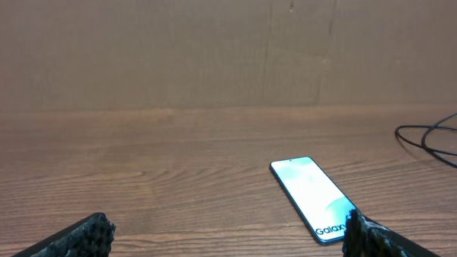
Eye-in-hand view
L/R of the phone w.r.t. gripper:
right
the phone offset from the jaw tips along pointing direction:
184mm
